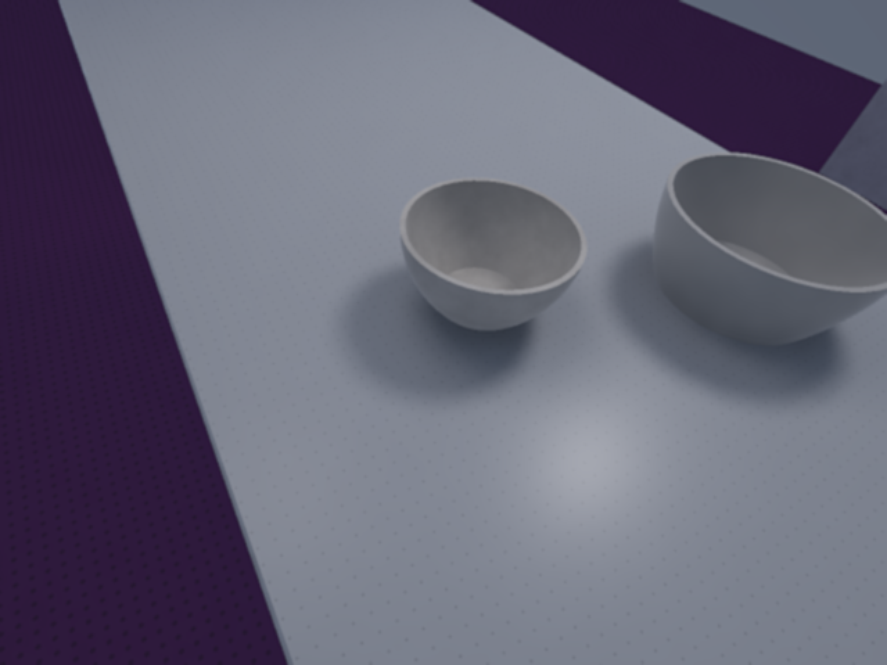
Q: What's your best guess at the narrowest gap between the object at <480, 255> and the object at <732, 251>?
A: ~3 inches.
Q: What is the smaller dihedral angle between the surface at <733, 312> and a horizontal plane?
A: ~73°.
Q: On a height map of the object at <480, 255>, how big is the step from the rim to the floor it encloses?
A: ~2 inches.
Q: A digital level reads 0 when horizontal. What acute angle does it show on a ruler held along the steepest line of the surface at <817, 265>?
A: ~70°.
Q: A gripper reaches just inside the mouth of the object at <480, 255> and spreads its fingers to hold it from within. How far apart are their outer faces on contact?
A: ~4 inches.
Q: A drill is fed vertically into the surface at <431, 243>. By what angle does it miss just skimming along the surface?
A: ~28°.
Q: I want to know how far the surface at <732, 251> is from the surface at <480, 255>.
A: ~9 inches.
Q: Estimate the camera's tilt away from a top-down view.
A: ~42°.
